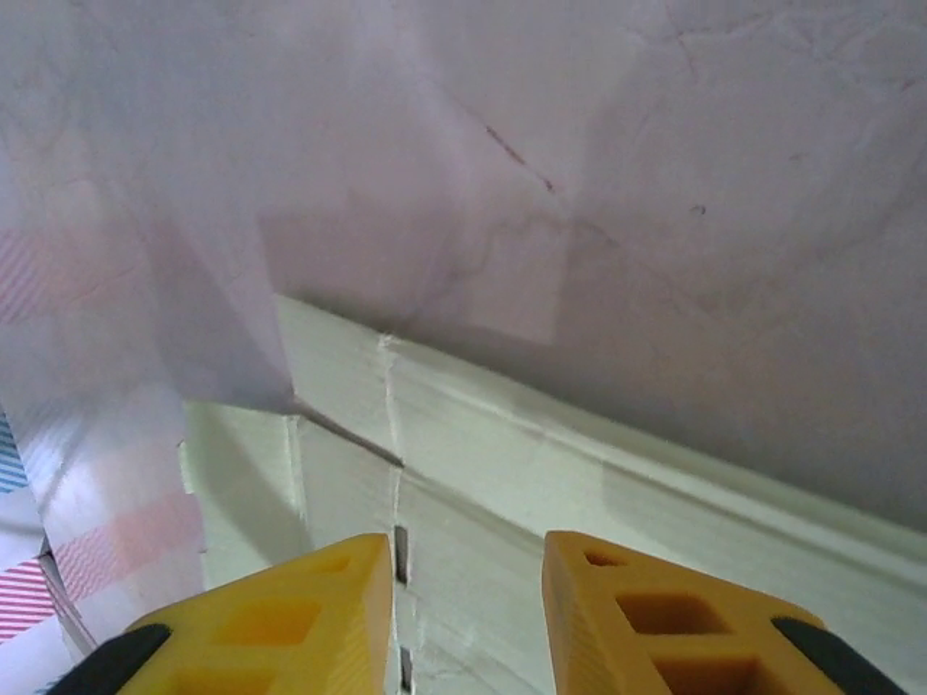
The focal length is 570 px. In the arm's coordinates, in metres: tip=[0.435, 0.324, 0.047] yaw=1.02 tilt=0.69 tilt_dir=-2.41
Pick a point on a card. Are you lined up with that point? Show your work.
Card: at (580, 494)
Where the gripper would land if lowered straight down: (550, 494)
Error right in the image ≈ 0.006 m
Error up in the image ≈ 0.003 m
Image right, in the arm's axes = (cos(yaw), sin(yaw)) = (cos(1.02), sin(1.02)) = (0.523, 0.852)
Image up, in the arm's axes = (-sin(yaw), cos(yaw)) = (-0.852, 0.523)
Move = error right * image right + error up * image up = 0.006 * (0.523, 0.852) + 0.003 * (-0.852, 0.523) = (0.001, 0.007) m
New position = tip + move = (0.435, 0.324) + (0.001, 0.007) = (0.436, 0.331) m
Distance to move = sqrt(0.001^2 + 0.007^2) = 0.007 m
Lined up (within 0.02 m)? 0.007 < 0.02, so yes
